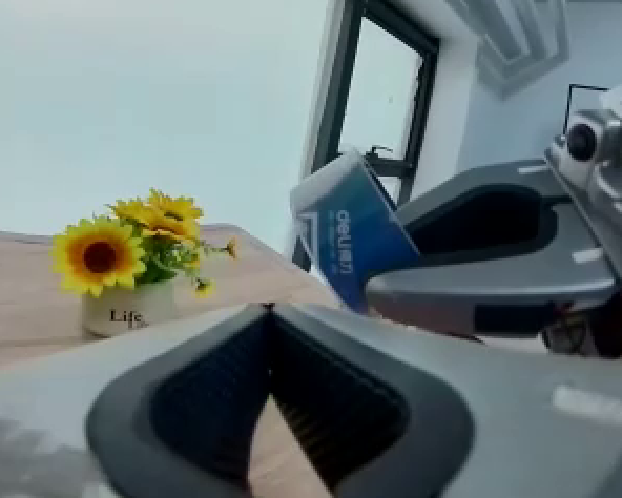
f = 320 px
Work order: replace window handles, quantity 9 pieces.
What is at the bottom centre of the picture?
Black and grey gripper fingers
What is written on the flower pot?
The pot has the word "Life" on it in dark letters.
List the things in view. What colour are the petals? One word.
Yellow
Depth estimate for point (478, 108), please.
Depth: 5.8ft.
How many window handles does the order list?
The order lists 9 pieces.
